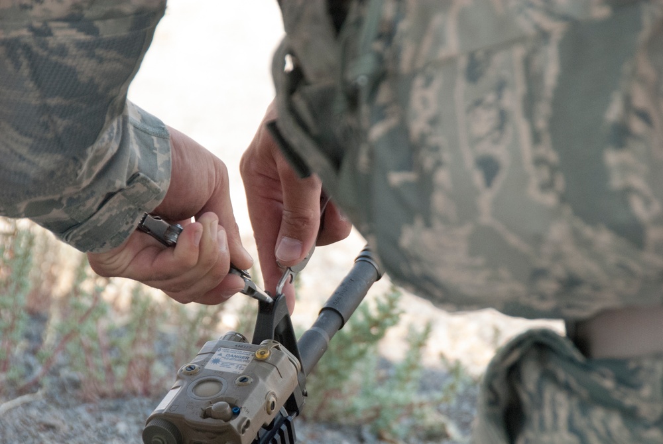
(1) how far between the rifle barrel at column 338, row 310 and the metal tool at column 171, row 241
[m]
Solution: about 0.114 metres
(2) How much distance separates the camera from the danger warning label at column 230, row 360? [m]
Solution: about 0.638 metres
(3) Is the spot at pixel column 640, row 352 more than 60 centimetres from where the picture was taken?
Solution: no
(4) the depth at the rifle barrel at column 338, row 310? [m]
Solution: about 0.717 metres
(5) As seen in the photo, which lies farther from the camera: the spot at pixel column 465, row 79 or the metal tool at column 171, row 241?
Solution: the metal tool at column 171, row 241
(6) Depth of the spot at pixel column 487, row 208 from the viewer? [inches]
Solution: about 18.0 inches
